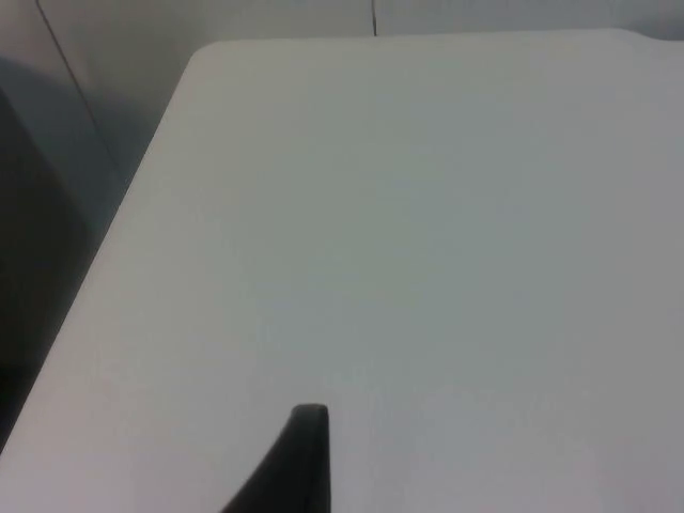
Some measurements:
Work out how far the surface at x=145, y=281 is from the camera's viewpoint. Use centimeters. 51.2 cm
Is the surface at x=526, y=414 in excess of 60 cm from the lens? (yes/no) no
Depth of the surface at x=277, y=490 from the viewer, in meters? 0.087 m
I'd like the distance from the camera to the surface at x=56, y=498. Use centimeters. 39.3 cm
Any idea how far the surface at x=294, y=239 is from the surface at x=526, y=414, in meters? 0.228 m
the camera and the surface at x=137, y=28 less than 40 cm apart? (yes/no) no
